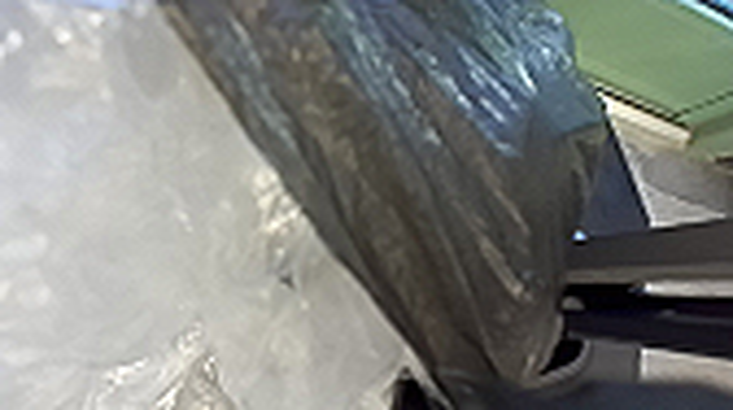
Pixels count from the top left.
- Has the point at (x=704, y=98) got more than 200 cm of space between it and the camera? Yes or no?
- No
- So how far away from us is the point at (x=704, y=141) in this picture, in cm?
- 115.1 cm
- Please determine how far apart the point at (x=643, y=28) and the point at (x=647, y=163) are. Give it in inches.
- 16.1 in
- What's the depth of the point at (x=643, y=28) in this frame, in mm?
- 878 mm
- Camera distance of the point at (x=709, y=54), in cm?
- 90.7 cm
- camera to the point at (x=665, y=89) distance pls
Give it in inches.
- 40.9 in
